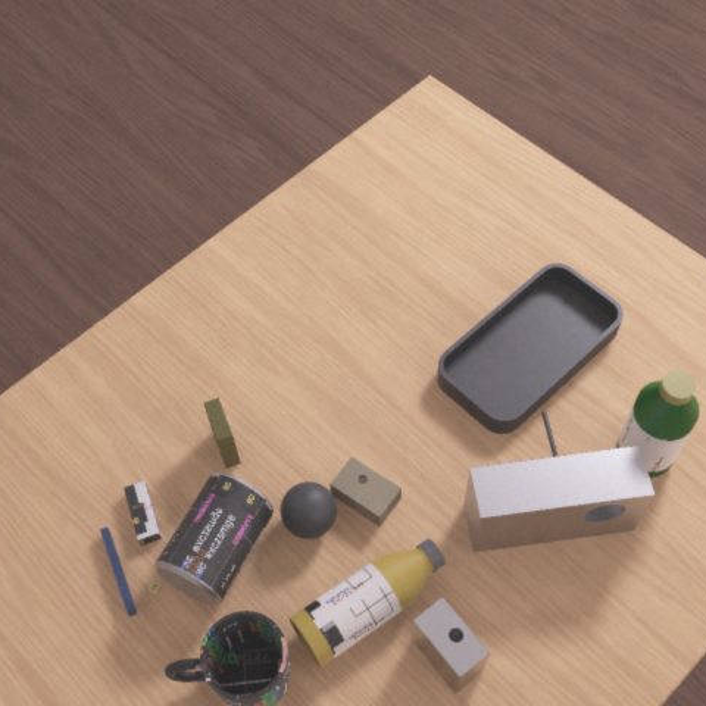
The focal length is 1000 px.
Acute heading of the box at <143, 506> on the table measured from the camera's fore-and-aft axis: 18°
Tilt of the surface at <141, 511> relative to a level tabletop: 1°
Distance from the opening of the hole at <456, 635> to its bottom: 26 mm
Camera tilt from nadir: 32°
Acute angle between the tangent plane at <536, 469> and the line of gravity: 90°
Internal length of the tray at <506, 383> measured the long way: 197 mm
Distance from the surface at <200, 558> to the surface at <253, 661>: 112 mm
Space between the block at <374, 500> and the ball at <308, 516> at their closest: 7 mm
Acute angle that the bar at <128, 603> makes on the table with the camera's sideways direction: 66°
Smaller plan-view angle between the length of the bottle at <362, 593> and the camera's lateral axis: 35°
